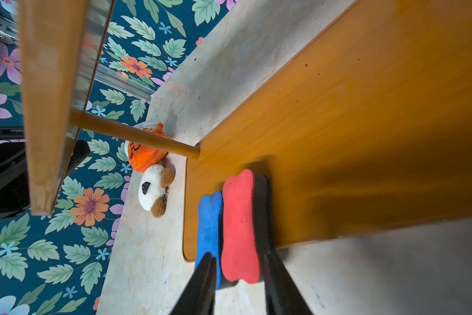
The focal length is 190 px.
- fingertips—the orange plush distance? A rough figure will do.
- 30 centimetres
